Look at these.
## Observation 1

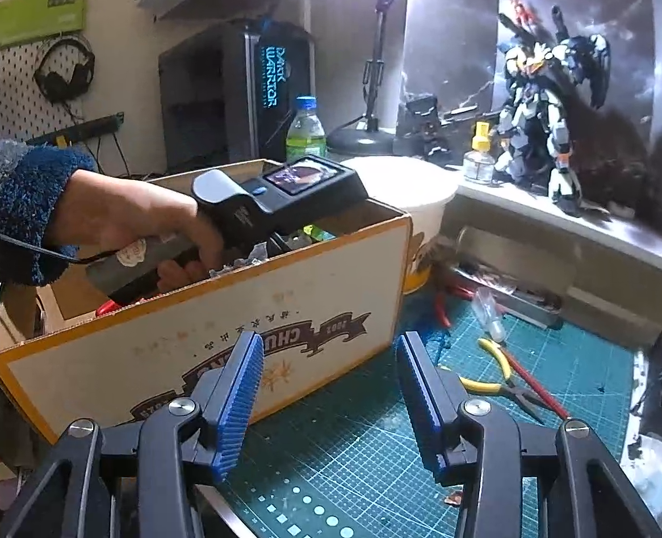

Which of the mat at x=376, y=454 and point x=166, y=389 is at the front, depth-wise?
Point x=166, y=389
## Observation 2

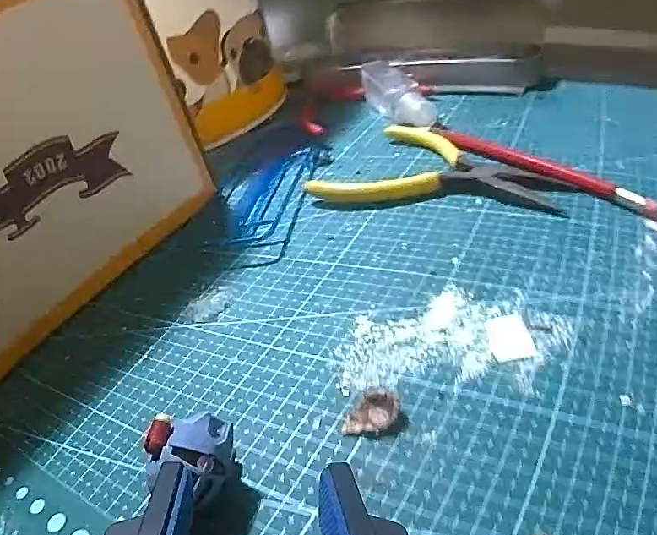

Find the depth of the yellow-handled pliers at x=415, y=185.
23.6 cm
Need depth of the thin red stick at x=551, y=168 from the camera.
22.5 cm
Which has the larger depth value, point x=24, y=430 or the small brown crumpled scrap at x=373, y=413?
Point x=24, y=430
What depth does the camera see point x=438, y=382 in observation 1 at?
9.1 cm
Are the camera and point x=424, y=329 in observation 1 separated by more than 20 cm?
Yes
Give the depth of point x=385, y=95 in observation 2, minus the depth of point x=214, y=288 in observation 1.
12.4 cm
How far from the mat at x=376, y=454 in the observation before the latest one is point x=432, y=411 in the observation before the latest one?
21.4 cm
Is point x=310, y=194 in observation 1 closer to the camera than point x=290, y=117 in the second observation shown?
Yes
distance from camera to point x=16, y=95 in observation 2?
19.1 cm
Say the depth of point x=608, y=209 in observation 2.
20.0 cm
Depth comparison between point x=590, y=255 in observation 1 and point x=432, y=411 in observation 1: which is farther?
Point x=590, y=255 in observation 1
